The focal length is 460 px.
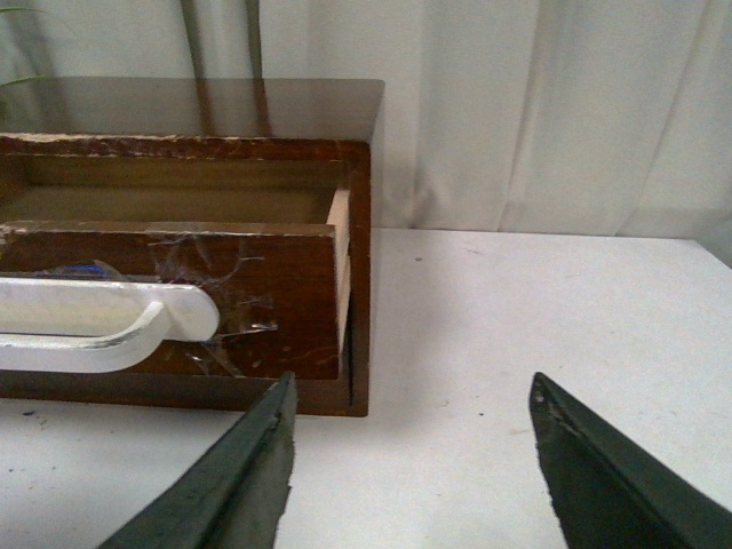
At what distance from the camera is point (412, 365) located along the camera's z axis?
1.374 feet

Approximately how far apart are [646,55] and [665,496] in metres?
0.60

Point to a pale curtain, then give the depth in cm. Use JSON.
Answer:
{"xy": [550, 113], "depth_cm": 55.9}

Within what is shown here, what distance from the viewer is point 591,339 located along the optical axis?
454 mm

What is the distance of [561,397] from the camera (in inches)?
3.49

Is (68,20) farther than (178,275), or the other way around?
(68,20)

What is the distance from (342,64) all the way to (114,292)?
441 mm

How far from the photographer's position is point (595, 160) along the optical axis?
1.927 feet

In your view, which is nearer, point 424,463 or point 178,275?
point 178,275

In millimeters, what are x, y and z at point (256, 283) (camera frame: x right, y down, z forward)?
(-47, 1, 194)

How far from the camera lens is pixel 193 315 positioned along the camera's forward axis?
200 millimetres

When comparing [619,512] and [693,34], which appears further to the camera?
[693,34]

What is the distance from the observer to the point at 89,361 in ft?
0.57

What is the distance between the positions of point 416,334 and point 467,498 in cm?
18.1

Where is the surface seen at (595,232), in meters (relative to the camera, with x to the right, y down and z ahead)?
(0.326, -0.067, 0.645)

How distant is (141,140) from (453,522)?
296 millimetres

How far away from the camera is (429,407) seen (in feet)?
1.22

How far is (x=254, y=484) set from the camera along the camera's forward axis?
7.3cm
